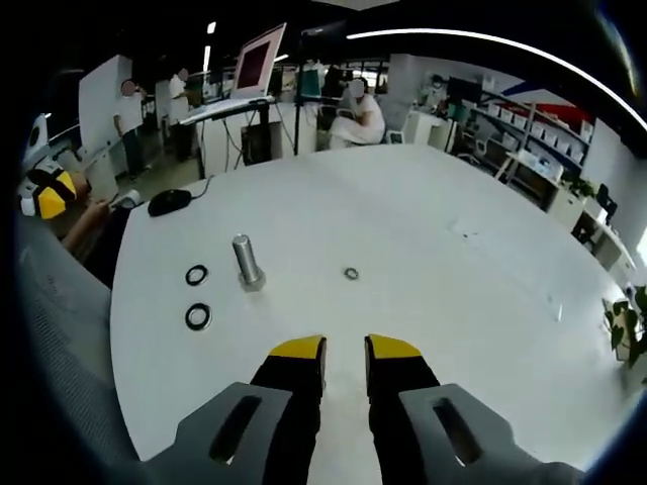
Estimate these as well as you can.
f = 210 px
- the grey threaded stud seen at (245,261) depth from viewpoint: 209 millimeters
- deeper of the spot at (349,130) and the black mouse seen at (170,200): the spot at (349,130)
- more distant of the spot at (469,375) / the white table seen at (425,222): the white table seen at (425,222)
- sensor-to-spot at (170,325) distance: 176 millimeters
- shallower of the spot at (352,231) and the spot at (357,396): the spot at (357,396)
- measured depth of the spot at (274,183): 444 millimeters
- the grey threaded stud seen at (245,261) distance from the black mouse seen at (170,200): 298 millimeters
